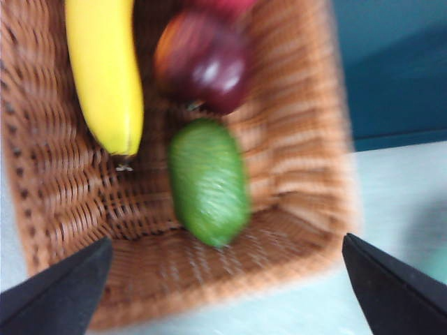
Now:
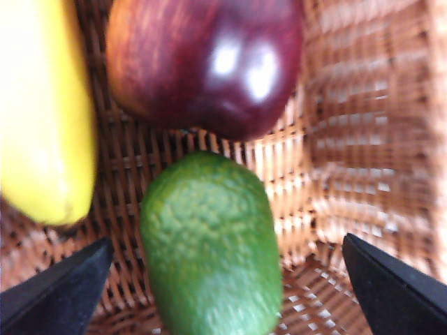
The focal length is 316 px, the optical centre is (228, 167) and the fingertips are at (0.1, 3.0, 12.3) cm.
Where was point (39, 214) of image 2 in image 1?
[113, 147]
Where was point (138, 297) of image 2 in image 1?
[159, 227]
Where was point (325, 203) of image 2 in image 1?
[283, 164]
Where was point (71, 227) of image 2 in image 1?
[127, 159]
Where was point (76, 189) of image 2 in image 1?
[133, 134]
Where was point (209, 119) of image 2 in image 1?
[204, 96]
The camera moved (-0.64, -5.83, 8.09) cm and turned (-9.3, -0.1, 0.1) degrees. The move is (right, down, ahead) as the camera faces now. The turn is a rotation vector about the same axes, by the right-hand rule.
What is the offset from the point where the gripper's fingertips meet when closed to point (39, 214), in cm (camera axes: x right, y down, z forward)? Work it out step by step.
Same point in image 1: (113, 147)
Lens distortion: small
Corrected for the turn = (113, 147) rotated by (9.3, 0.1, -0.1) degrees = (111, 95)
Shift in y = 95 − 214 = -119 px
Pixels from centre = 95 − 167 = -72 px
Depth = (focal length × move down − pixels from centre × move ahead) ÷ shift = (316 × (-5.83) − (-72) × 8.09) ÷ (-119) = (-1842.28 − (-582.48)) ÷ (-119) = -1259.8 ÷ (-119) = 10.6 cm
Right of the camera = (x − centre x) × depth ÷ focal length = (39 − 228) × 10.6 ÷ 316 = -6.3 cm
Down from the camera = (y − centre y) × depth ÷ focal length = (214 − 167) × 10.6 ÷ 316 = 1.6 cm
Offset = (right, down, depth) − fingertips = (-6.3, 1.6, 10.6) − (0.1, 3.0, 12.3) = (-6.4, -1.4, -1.7) cm
Between the fingers? no
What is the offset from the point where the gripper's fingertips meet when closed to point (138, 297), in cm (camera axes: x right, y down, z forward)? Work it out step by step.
Same point in image 1: (159, 227)
Lens distortion: small
Corrected for the turn = (159, 227) rotated by (9.3, 0.1, -0.1) degrees = (161, 175)
Shift in y = 175 − 297 = -122 px
Pixels from centre = 175 − 167 = 8 px
Depth = (focal length × move down − pixels from centre × move ahead) ÷ shift = (316 × (-5.83) − 8 × 8.09) ÷ (-122) = (-1842.28 − 64.72) ÷ (-122) = -1907 ÷ (-122) = 15.6 cm
Right of the camera = (x − centre x) × depth ÷ focal length = (138 − 228) × 15.6 ÷ 316 = -4.4 cm
Down from the camera = (y − centre y) × depth ÷ focal length = (297 − 167) × 15.6 ÷ 316 = 6.4 cm
Offset = (right, down, depth) − fingertips = (-4.4, 6.4, 15.6) − (0.1, 3.0, 12.3) = (-4.5, 3.4, 3.3) cm
Between the fingers? no
